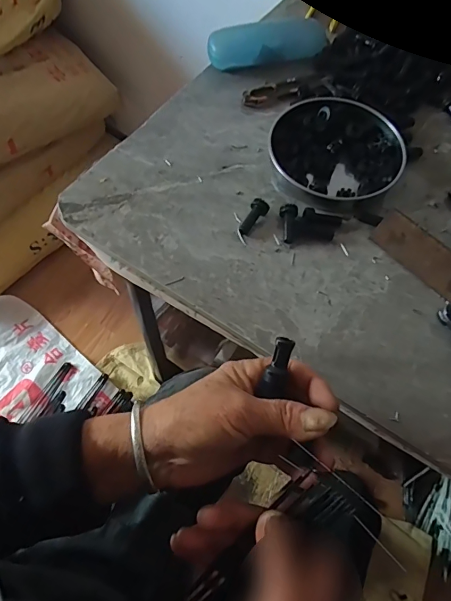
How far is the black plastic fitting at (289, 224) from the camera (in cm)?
40.2
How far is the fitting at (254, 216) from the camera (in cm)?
40.3
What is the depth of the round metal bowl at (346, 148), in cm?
43.6
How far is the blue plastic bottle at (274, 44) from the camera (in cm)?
50.4
